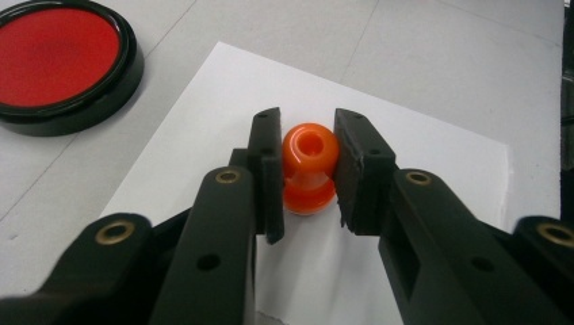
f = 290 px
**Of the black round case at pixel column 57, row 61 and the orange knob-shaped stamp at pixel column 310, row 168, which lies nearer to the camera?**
orange knob-shaped stamp

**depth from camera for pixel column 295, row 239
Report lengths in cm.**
11.2

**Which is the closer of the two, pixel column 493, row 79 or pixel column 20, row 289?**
pixel column 20, row 289

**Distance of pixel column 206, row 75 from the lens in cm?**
14.1

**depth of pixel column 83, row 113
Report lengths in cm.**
11.6

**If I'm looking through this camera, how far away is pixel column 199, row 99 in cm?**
13.5

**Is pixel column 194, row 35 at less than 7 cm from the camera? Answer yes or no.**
no

